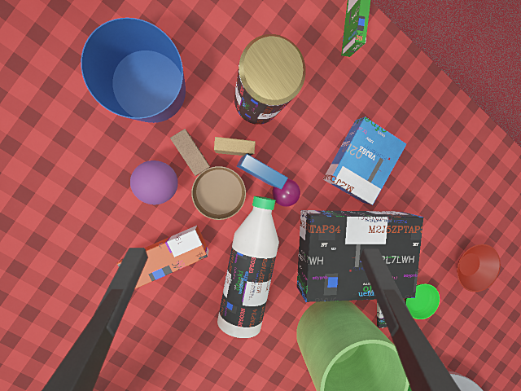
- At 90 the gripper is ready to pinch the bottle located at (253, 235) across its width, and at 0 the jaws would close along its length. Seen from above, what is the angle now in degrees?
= 79
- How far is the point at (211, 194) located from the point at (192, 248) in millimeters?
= 78
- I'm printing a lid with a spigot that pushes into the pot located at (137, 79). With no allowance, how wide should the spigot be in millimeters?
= 103
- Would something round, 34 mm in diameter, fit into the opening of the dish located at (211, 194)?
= yes
